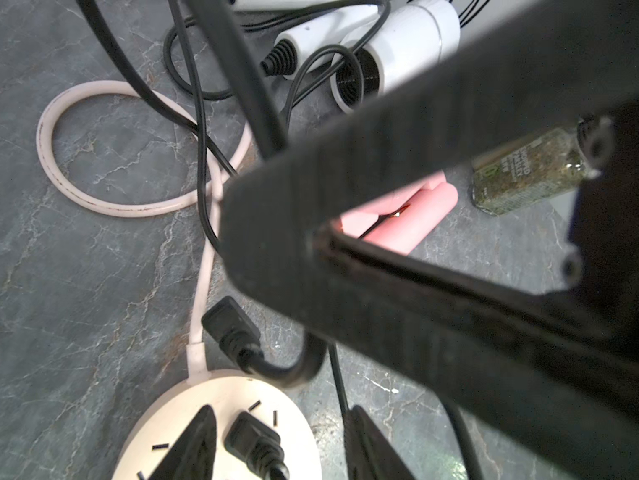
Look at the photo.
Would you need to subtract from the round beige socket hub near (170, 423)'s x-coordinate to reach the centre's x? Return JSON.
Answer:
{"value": "no"}
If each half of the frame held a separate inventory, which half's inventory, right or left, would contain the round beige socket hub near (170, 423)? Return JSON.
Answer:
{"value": "left"}
